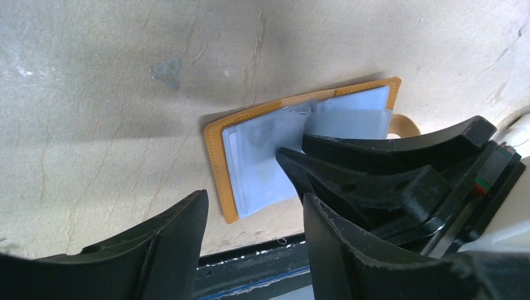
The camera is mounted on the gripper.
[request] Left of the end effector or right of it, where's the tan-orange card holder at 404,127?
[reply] Right.
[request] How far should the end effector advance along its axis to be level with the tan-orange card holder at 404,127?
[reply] Roughly 116 millimeters.
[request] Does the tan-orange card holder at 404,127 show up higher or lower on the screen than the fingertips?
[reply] Higher.
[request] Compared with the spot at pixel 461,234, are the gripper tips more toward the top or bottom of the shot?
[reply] Top.
